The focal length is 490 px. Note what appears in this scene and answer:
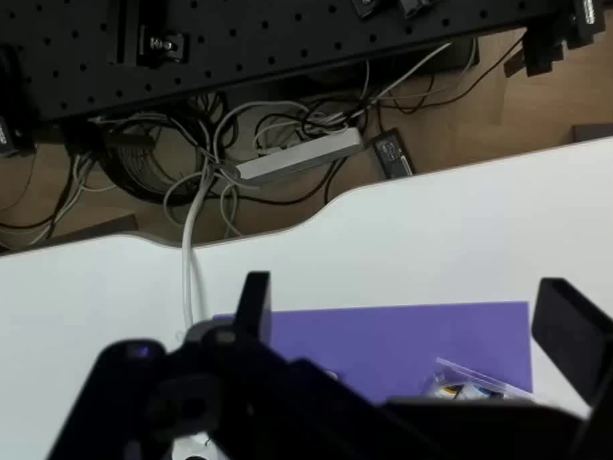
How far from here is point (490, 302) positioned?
0.48 m

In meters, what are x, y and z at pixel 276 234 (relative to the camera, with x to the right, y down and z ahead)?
(-0.031, 0.004, 0.505)

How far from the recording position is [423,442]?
0.243 ft

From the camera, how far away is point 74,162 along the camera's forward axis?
1.45 metres

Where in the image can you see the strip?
(184,450)

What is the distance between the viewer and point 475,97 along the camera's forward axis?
1.15 meters

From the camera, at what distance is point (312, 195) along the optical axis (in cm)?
126.6

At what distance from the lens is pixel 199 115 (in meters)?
1.28

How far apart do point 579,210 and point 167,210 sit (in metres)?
1.13

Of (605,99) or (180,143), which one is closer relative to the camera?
(605,99)

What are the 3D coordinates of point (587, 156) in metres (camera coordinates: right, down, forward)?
(0.252, -0.066, 0.440)

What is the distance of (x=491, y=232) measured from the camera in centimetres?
46.5

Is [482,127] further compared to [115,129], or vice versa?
[115,129]

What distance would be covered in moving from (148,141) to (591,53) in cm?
111.1

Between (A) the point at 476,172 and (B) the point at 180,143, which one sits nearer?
(A) the point at 476,172

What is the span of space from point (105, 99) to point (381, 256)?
31.9cm

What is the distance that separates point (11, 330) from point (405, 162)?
864mm

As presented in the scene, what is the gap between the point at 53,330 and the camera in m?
0.58
